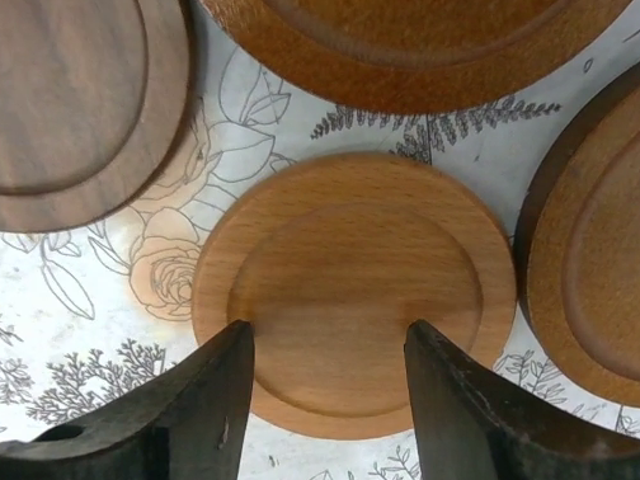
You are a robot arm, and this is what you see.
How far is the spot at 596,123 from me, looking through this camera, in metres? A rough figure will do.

0.13

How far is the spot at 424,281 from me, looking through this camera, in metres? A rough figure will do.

0.15

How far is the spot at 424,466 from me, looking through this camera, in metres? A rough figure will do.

0.12

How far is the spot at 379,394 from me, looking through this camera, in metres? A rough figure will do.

0.16

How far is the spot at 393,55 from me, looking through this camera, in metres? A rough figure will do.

0.12

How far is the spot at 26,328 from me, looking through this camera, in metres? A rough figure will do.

0.16

